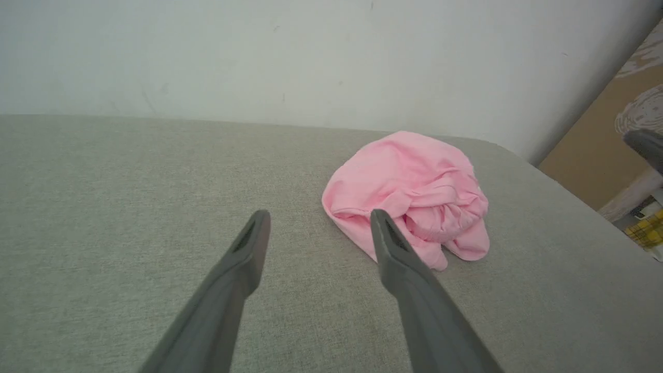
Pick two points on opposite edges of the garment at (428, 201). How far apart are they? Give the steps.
True span ≈ 15.8 cm
Edges: (326, 186), (487, 210)
Span in pixels = √((487 − 326)² + (210 − 186)²) = 163 px
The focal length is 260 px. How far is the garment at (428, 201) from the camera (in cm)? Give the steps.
Distance from the camera = focal length × true span ÷ span in pixels = 260 × 15.8 ÷ 163 = 25.2 cm
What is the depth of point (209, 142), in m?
0.335
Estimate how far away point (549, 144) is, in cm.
101.4
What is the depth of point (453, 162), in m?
0.257
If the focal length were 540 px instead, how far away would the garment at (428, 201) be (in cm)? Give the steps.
Distance from the camera = focal length × true span ÷ span in pixels = 540 × 15.8 ÷ 163 = 52.3 cm
